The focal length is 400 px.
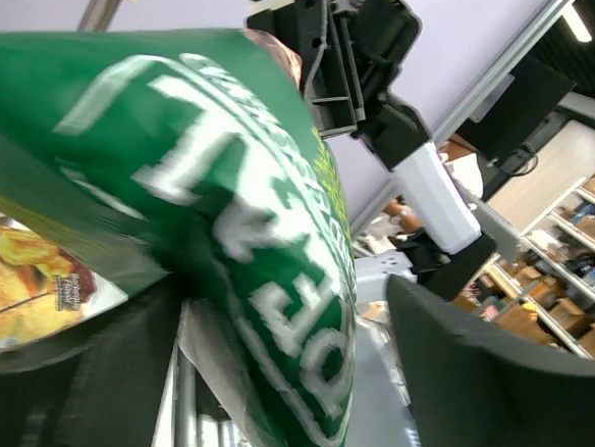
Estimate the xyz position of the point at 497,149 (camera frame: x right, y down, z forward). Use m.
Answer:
(0.437, -0.161, 0.871)

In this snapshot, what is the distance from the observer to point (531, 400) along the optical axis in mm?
63

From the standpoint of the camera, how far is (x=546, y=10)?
74.9 cm

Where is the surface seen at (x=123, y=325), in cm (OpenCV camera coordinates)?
(-4.3, 2.5, 9.7)

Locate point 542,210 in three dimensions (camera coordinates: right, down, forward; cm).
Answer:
(272.4, -14.0, 441.4)

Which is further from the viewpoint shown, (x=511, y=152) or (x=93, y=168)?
(x=511, y=152)

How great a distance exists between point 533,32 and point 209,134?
34.62 inches

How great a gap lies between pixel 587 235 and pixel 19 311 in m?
4.77

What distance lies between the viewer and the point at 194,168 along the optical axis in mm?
89

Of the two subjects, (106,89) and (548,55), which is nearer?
(106,89)

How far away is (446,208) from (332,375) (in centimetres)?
41.3

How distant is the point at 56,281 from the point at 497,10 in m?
0.85

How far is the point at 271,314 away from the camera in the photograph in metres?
0.11

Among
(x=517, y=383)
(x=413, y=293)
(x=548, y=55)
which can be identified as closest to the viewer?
(x=517, y=383)

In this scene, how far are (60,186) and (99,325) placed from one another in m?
0.03

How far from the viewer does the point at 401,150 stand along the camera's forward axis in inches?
16.47

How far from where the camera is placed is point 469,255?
0.53 m

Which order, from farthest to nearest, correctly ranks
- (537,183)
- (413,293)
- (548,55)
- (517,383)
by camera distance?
(537,183), (548,55), (413,293), (517,383)

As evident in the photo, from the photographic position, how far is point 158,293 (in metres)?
0.12

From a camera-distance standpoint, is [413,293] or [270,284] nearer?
[270,284]

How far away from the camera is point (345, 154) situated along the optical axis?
0.87 m

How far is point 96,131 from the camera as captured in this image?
0.08 m

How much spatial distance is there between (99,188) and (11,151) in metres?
0.02
